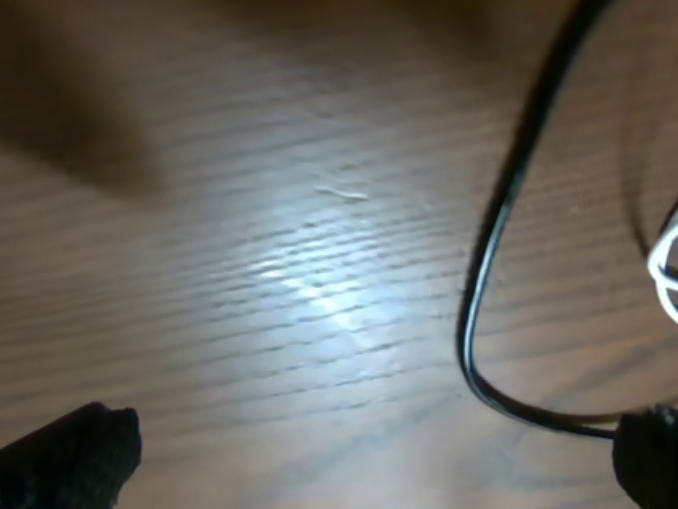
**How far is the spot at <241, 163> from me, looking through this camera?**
Along the camera's viewing axis, the spot at <241, 163> is 5.0 inches out.

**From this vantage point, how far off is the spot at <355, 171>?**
From the lens, the spot at <355, 171> is about 5.1 inches away.

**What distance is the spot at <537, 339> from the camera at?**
The spot at <537, 339> sits 6.3 inches from the camera.

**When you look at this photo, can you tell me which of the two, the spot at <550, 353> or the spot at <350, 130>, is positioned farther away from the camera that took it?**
Checking the spot at <550, 353> against the spot at <350, 130>, the farther from the camera turns out to be the spot at <550, 353>.

